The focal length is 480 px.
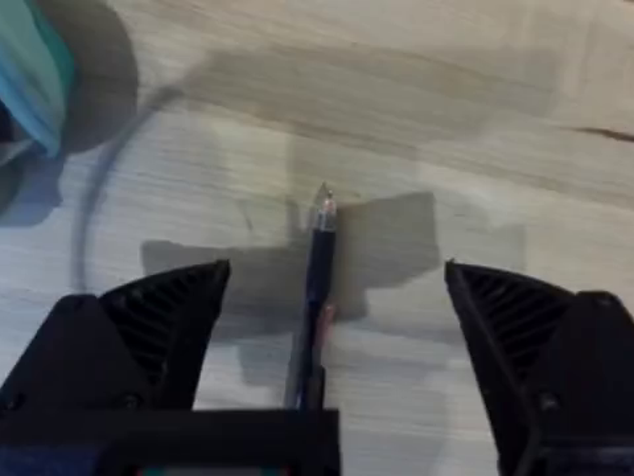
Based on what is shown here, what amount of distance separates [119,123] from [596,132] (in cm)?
22.3

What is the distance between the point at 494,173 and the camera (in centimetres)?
23.2

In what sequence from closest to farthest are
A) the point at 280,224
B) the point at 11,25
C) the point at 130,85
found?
the point at 11,25
the point at 130,85
the point at 280,224

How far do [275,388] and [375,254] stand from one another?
86 mm

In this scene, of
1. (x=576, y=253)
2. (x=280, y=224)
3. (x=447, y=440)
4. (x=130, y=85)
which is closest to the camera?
(x=130, y=85)

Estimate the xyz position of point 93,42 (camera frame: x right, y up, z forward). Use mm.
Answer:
(-90, 78, 196)

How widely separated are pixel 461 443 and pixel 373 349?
0.083m

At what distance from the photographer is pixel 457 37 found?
21.3cm

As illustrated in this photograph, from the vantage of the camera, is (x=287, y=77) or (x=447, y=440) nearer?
(x=287, y=77)

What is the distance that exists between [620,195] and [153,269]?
235mm

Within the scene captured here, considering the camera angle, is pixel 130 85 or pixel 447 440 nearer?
pixel 130 85

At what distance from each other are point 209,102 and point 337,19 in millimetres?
65

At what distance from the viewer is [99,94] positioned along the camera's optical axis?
0.201 m

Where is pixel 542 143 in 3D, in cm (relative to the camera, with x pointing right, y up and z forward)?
(11.0, 4.6, 23.1)

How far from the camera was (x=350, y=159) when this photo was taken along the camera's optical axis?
8.73 inches

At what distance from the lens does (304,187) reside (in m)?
0.222

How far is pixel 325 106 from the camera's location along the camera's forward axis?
0.702 ft

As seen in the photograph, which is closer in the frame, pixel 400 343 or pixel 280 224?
pixel 280 224

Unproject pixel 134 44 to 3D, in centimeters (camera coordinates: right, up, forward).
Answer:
(-7.4, 7.9, 19.8)

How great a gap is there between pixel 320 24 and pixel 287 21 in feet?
0.046

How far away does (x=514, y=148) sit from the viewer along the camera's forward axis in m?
0.230

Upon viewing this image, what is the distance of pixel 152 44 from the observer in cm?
19.9

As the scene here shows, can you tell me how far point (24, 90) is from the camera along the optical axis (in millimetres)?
132
